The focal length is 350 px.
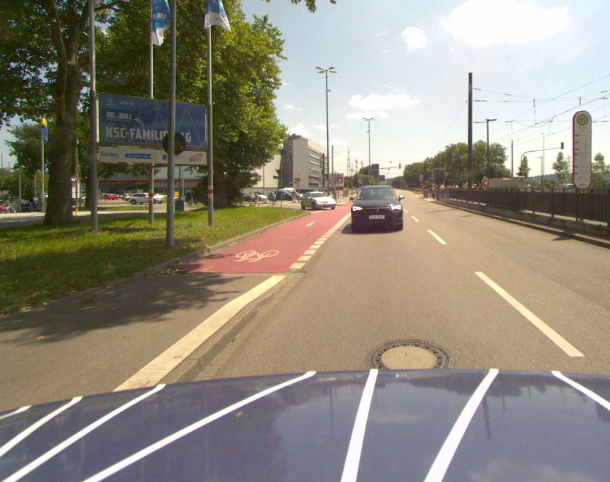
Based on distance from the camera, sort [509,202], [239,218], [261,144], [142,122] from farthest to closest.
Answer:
[261,144] → [239,218] → [509,202] → [142,122]

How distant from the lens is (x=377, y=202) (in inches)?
509

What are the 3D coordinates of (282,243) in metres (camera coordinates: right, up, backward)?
(-0.58, -0.04, -11.25)

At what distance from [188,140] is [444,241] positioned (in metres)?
9.09

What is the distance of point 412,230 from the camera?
12877mm

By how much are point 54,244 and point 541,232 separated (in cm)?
1354

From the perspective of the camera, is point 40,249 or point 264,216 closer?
point 40,249

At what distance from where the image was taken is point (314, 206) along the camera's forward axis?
88.6ft

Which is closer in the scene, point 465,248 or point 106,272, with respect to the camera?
point 106,272

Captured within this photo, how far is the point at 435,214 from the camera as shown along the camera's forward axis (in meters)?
18.6

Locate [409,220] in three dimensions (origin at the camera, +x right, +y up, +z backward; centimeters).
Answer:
(506, 95, -1650)

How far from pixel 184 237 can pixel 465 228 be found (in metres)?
9.56

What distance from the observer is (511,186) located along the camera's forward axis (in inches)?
534

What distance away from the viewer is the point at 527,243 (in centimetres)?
892

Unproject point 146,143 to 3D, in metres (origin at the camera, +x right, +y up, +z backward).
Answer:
(-4.93, 3.17, -12.27)

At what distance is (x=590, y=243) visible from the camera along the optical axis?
763cm

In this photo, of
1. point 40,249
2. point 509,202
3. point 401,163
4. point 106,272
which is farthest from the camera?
point 401,163

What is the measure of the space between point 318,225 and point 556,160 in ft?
220

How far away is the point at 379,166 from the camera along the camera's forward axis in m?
70.6

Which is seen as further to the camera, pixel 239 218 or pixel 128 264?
pixel 239 218

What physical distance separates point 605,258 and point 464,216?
10.6 meters

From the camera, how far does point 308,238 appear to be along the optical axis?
1203 centimetres

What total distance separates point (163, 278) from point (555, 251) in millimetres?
8681
